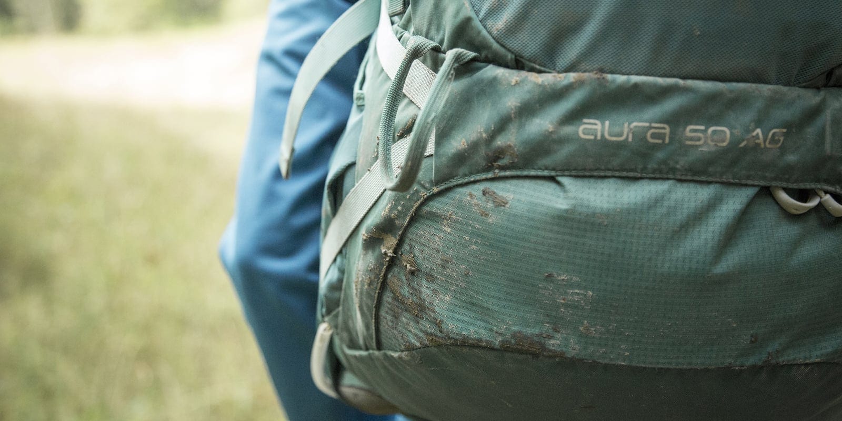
Checking: how far is the strap loop near (392, 103) from my camera right now?
A) 50 cm
B) 318 cm
C) 92 cm
D) 171 cm
=> A) 50 cm
Checking: how far is the webbing strap near (360, 204) from my camera right now?
A) 25 cm
B) 114 cm
C) 244 cm
D) 53 cm
=> D) 53 cm
Checking: how far is the spot at (714, 183) from my camera right now?
A) 25 cm
B) 48 cm
=> B) 48 cm
Checking: how far is the spot at (491, 119) from my camera right now?
A) 23 cm
B) 48 cm
=> B) 48 cm
Checking: how far is the spot at (468, 287) from my camera right now?
A) 20 cm
B) 13 cm
C) 49 cm
D) 31 cm
=> C) 49 cm
Checking: how far is the spot at (574, 4) from my camera right now?
A) 26 cm
B) 47 cm
C) 15 cm
=> B) 47 cm
